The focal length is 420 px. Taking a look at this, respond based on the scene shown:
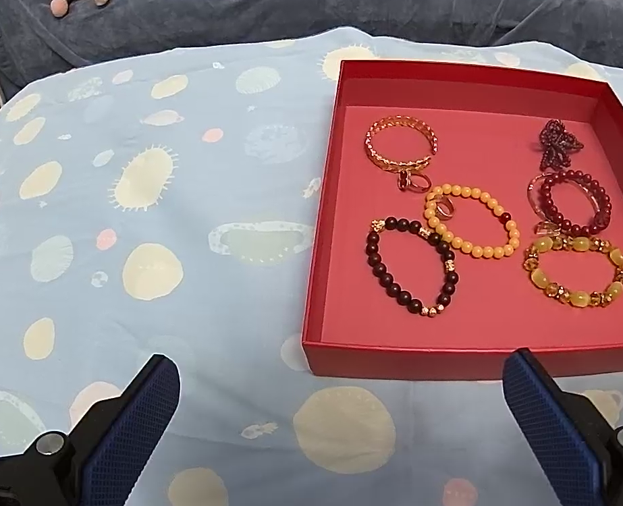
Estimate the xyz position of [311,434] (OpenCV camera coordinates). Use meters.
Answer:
(-0.001, 0.097, 0.208)

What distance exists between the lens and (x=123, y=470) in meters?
0.077

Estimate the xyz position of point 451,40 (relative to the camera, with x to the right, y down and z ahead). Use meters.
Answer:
(0.283, -0.435, 0.738)

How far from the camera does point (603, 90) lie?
27.9cm

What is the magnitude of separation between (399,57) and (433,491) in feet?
1.283

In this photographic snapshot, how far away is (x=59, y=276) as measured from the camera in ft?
0.929

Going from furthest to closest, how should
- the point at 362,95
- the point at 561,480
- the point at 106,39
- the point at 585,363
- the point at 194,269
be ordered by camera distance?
the point at 106,39 → the point at 362,95 → the point at 194,269 → the point at 585,363 → the point at 561,480

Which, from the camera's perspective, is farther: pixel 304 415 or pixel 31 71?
pixel 31 71

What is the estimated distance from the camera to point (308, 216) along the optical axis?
0.288 meters

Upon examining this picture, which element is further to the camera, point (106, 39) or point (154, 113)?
point (106, 39)

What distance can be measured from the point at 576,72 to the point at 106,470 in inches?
19.43

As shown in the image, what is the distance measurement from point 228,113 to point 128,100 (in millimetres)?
135

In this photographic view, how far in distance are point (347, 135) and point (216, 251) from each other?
141 mm

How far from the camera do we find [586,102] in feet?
0.969

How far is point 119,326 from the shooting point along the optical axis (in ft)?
0.837

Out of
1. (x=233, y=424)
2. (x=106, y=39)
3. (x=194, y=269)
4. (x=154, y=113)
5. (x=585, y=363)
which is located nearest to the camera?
(x=585, y=363)

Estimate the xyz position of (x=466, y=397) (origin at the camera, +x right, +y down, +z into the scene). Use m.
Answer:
(0.084, 0.081, 0.208)

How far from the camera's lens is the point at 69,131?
39.1cm

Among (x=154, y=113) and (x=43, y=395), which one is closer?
(x=43, y=395)

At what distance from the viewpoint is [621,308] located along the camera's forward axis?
0.712 feet

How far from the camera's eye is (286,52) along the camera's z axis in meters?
0.417

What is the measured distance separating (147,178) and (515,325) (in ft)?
0.983

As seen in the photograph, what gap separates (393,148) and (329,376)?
7.27 inches
